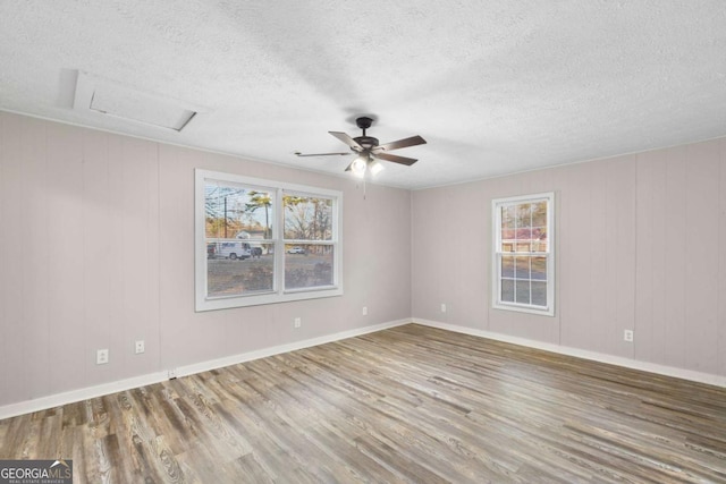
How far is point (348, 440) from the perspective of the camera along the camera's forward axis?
96.4 inches

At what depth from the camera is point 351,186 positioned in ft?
17.6

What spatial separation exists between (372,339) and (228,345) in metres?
2.08

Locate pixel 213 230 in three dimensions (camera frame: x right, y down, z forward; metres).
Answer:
(-1.76, -0.13, 4.03)

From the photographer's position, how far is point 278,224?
14.7 feet

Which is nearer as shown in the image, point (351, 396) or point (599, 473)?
point (599, 473)

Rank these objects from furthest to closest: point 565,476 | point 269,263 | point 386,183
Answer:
point 386,183 > point 269,263 > point 565,476

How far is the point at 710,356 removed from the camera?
3471 mm

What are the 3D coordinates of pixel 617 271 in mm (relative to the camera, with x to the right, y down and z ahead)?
(3069, 355, 4105)

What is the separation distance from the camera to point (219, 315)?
399 centimetres

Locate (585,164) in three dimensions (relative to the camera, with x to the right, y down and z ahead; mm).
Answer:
(2847, -985, 4352)

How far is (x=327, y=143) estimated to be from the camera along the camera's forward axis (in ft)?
12.0

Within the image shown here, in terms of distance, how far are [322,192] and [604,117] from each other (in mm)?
3375

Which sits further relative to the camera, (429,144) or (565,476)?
(429,144)

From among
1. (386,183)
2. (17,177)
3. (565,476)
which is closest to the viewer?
(565,476)

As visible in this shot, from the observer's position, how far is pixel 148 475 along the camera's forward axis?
2.05m

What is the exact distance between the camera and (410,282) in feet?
20.9

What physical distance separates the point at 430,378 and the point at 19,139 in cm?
436

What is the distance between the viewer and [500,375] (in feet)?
12.1

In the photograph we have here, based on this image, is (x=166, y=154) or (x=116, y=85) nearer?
(x=116, y=85)

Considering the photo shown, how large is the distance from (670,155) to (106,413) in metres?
6.06

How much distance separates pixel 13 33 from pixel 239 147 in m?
2.10

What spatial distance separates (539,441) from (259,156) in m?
3.96
